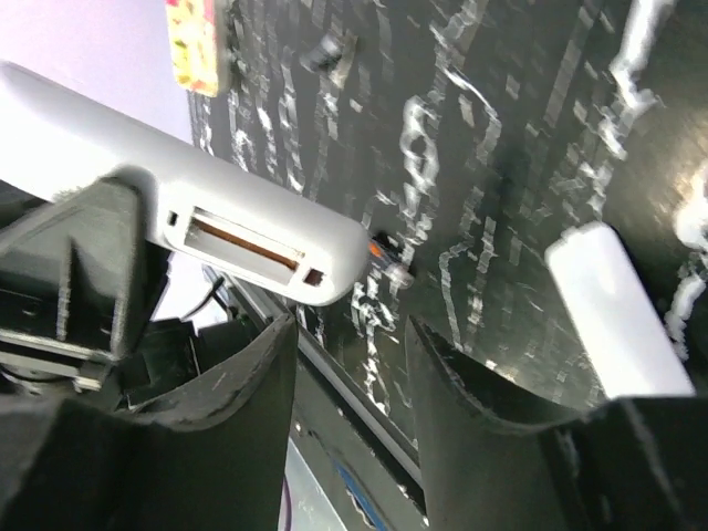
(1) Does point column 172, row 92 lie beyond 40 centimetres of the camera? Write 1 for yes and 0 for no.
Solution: 1
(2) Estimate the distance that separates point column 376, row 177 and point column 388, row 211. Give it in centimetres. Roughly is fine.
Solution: 2
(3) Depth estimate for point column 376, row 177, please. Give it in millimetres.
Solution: 251
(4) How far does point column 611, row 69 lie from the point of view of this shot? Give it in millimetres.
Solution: 131
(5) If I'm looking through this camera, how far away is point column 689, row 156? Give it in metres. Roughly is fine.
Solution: 0.12
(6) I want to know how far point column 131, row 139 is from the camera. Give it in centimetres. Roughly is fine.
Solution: 14
